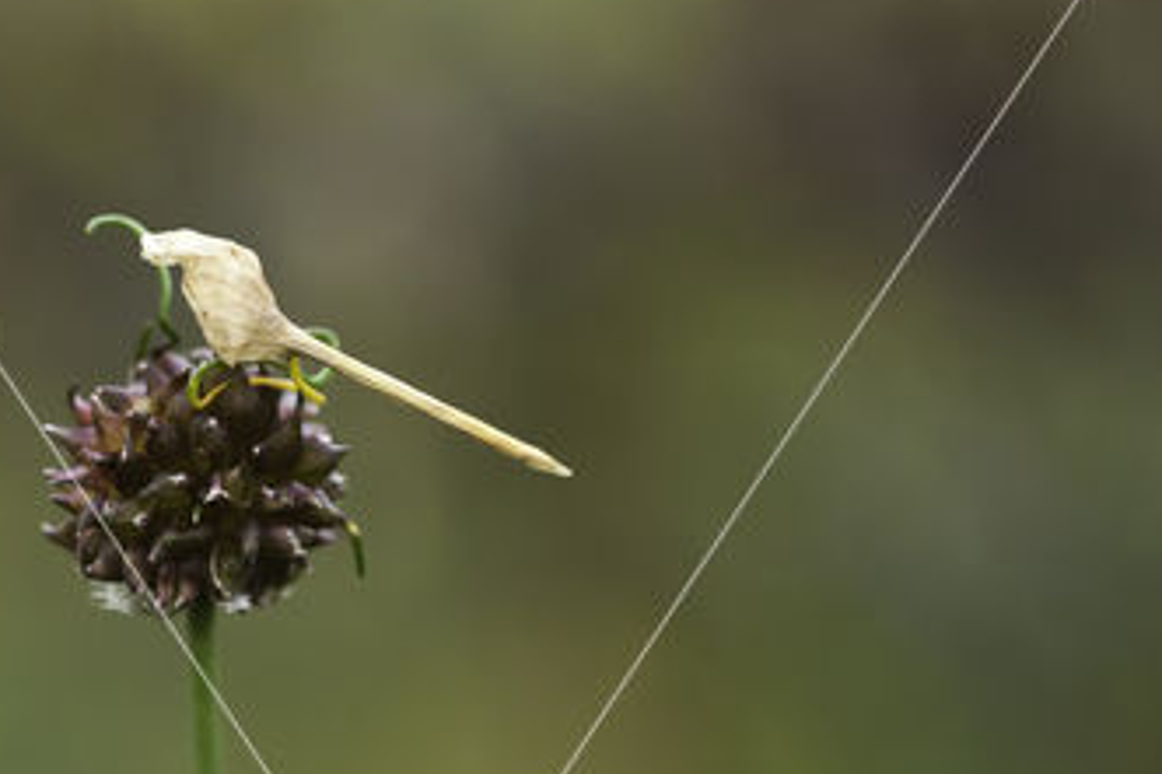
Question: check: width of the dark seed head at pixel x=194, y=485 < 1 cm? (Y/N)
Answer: N

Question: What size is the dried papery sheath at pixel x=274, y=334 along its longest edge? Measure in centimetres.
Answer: Somewhere around 4.2 cm.

